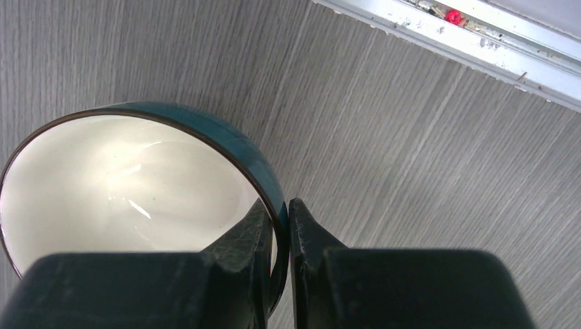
<question>Locate the teal bowl with one point.</question>
<answer>(x=130, y=185)</answer>
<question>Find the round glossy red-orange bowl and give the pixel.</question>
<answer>I can't spot any round glossy red-orange bowl.</answer>
<question>How far is the spot at (x=499, y=35) away from the spot at (x=277, y=79)? Give it in millimeters. Use a full sentence.</question>
<answer>The distance of the spot at (x=499, y=35) from the spot at (x=277, y=79) is about 140 mm.</answer>
<question>How far is the spot at (x=566, y=195) from me, looking through this camera? Give it in millimeters. Use a full sentence.</question>
<answer>Relative to the camera, the spot at (x=566, y=195) sits at a depth of 178 mm.</answer>
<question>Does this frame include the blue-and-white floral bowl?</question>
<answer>no</answer>
